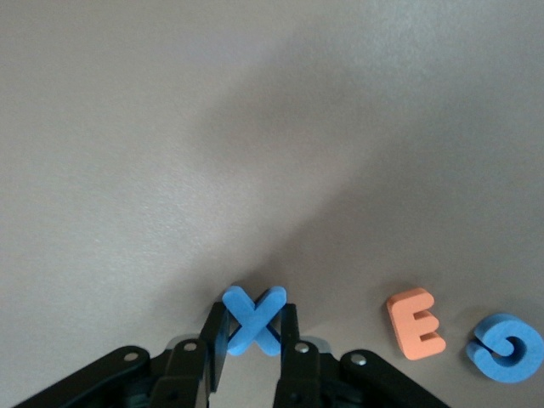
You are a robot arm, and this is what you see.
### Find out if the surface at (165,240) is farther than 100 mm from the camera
Yep.

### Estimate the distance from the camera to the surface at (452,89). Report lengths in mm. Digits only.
151

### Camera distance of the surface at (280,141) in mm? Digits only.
154

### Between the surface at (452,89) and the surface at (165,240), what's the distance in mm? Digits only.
153

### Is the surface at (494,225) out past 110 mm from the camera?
Yep.

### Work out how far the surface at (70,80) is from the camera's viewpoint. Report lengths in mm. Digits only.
151

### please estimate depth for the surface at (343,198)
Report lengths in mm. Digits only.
157

